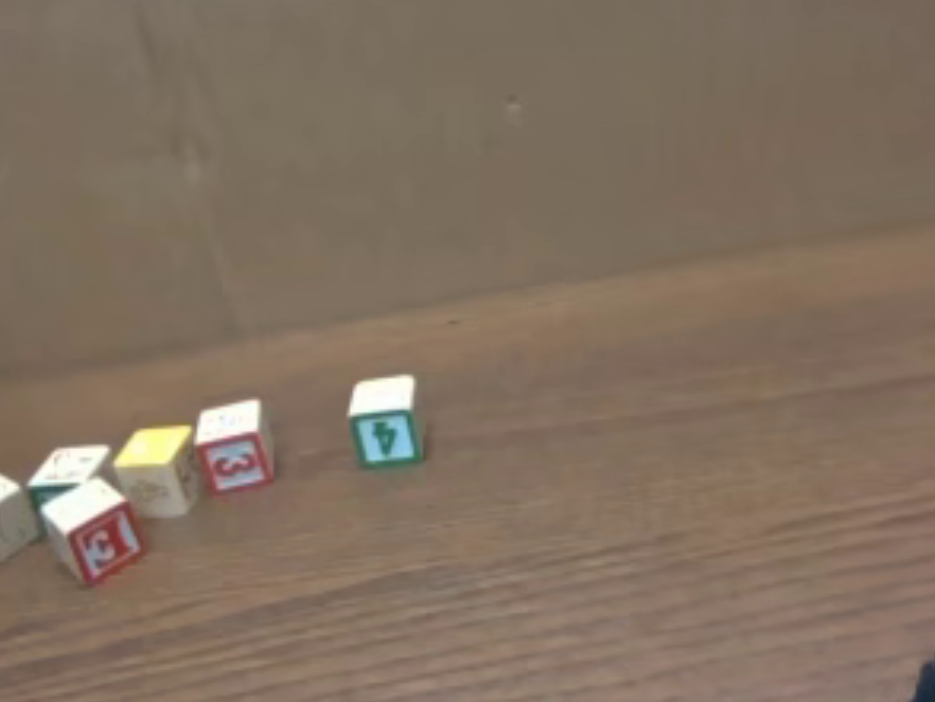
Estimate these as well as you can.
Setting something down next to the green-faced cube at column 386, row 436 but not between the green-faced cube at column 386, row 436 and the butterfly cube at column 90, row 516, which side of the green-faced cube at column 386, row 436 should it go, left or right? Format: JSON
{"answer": "right"}

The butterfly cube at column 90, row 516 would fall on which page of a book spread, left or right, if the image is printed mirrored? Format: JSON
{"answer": "right"}

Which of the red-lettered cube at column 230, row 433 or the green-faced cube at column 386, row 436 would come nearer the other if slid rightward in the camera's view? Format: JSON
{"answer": "the red-lettered cube"}

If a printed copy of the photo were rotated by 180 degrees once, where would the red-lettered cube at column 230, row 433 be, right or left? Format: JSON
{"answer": "right"}

